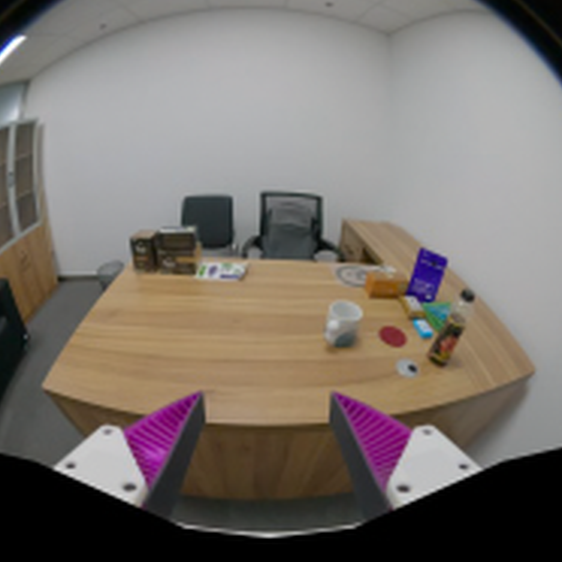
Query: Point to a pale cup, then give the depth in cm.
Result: (345, 321), 64 centimetres
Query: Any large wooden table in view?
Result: yep
